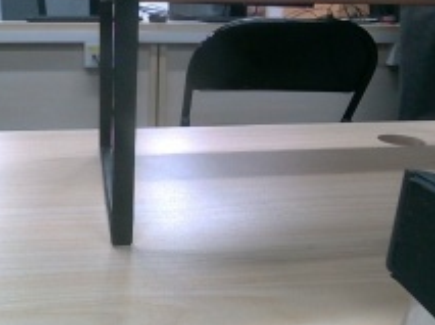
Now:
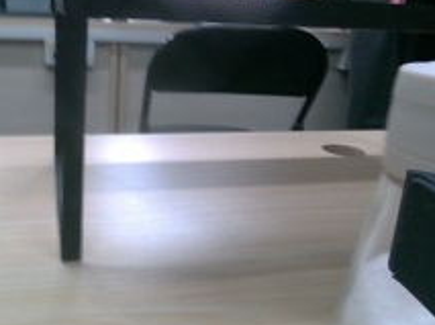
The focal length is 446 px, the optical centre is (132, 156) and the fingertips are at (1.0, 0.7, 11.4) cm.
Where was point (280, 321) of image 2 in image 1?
[347, 307]
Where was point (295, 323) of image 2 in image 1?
[362, 309]
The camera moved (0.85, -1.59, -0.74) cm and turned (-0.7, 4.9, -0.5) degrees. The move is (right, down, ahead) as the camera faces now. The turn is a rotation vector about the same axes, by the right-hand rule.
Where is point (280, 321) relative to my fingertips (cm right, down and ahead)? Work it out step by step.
Match in image 1: (347, 307)
Lens distortion: small
Without the rotation = (347, 307) rotated by (0.7, -4.9, 0.5) degrees = (300, 297)
Parallax in y = 297 - 321 = -24 px
Pixels from centre = 297 - 156 = 141 px
Depth = (focal length * move down - pixels from centre * move ahead) / parallax = (446 * (-1.59) - 141 * (-0.74)) / (-24) = (-709.14 - (-104.34)) / (-24) = -604.8 / (-24) = 25.2 cm
Right of the camera ≈ 8.5 cm
Down from the camera ≈ 9.4 cm
Offset = (right, down, depth) - fingertips = (8.5, 9.4, 25.2) - (1.0, 0.7, 11.4) = (7.5, 8.7, 13.8) cm
Would closing now pinch that exact spot? no
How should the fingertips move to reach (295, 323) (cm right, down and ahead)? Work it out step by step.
Match in image 1: (362, 309)
Lens distortion: small
Without the rotation = (362, 309) rotated by (0.7, -4.9, 0.5) degrees = (314, 299)
Parallax in y = 299 - 323 = -24 px
Pixels from centre = 299 - 156 = 143 px
Depth = (focal length * move down - pixels from centre * move ahead) / parallax = (446 * (-1.59) - 143 * (-0.74)) / (-24) = (-709.14 - (-105.82)) / (-24) = -603.32 / (-24) = 25.1 cm
Right of the camera = (x - centre x) * depth / focal length = (295 - 132) * 25.1 / 446 = 9.2 cm
Down from the camera = (y - centre y) * depth / focal length = (323 - 156) * 25.1 / 446 = 9.4 cm
Offset = (right, down, depth) - fingertips = (9.2, 9.4, 25.1) - (1.0, 0.7, 11.4) = (8.2, 8.7, 13.7) cm
Would closing now pinch that exact spot? no
